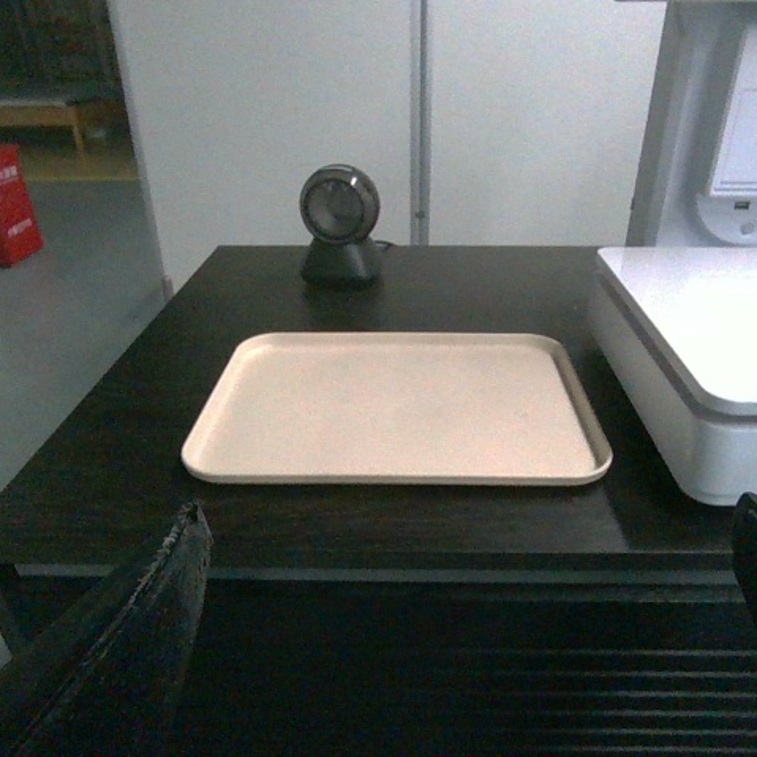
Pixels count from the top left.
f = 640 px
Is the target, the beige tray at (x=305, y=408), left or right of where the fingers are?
left
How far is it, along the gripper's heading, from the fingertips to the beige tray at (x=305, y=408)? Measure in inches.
14.1 inches
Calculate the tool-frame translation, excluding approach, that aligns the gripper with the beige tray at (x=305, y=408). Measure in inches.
left: 3.6 inches, down: 7.9 inches
